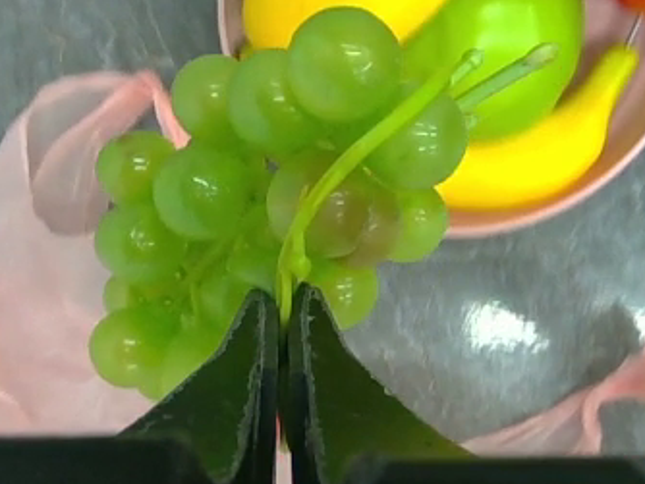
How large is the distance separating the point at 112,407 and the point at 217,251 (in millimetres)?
197

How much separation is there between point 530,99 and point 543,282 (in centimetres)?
10.8

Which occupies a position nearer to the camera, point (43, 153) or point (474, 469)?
point (474, 469)

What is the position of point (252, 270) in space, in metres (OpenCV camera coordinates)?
(-0.015, 0.006, 0.164)

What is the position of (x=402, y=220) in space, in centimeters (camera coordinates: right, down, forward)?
(1.7, -0.5, 16.1)

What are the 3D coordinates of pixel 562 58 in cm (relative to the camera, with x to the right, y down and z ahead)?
(8.6, -6.6, 27.1)

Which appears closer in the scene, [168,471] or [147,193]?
[168,471]

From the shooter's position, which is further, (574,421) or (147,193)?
(574,421)

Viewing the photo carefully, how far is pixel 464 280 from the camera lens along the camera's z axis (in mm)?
359

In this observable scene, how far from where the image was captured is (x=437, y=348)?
366 mm

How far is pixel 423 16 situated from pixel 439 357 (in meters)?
0.181

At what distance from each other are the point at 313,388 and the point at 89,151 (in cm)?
29.9

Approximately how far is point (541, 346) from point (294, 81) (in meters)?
0.251

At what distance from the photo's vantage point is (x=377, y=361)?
1.223ft

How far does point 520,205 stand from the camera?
31.9 cm

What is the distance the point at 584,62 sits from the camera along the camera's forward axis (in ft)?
1.039

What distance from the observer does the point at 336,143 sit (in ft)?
0.504

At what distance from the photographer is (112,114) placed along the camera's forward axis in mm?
349

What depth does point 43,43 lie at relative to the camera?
1.228 feet

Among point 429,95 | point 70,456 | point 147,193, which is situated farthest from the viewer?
point 147,193

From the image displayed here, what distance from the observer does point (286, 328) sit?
0.124 metres

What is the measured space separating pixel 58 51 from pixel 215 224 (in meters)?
0.256

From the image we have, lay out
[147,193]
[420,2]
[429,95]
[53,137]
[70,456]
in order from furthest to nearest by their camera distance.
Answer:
[53,137] > [420,2] > [147,193] > [429,95] > [70,456]
